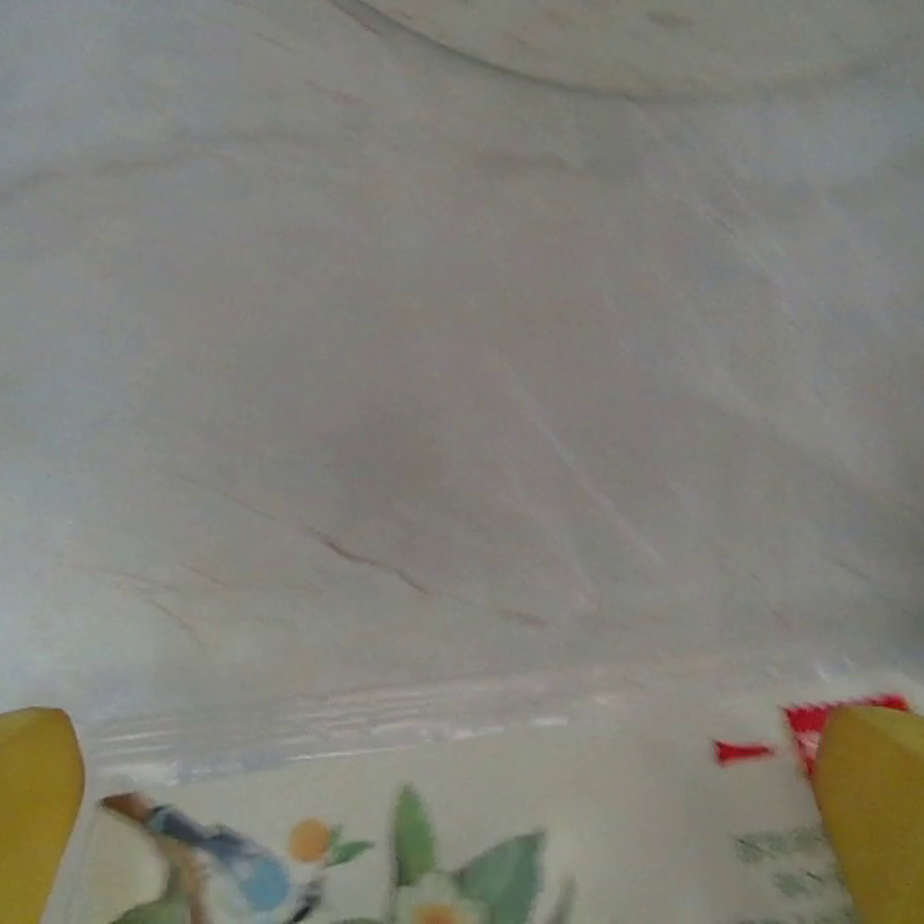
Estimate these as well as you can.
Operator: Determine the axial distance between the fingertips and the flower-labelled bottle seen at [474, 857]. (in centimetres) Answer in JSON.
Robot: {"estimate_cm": 2.9}
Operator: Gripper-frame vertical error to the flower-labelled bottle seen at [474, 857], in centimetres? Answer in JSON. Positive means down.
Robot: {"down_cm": 6.0}
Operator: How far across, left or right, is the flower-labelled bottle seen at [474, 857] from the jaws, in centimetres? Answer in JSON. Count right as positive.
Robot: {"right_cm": 0.6}
